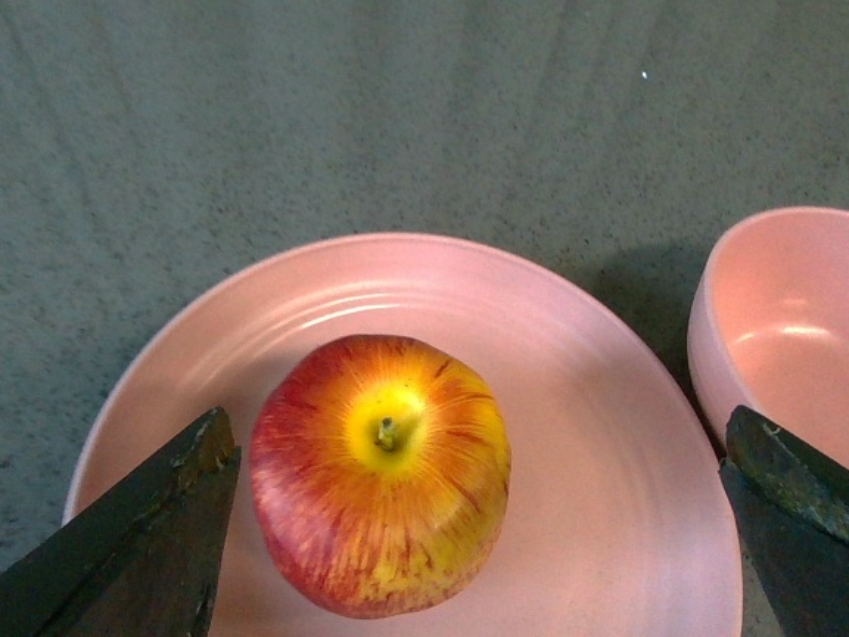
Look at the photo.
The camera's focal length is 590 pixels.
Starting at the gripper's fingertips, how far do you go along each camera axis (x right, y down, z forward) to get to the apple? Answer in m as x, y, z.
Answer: (-0.017, 0.020, 0.032)
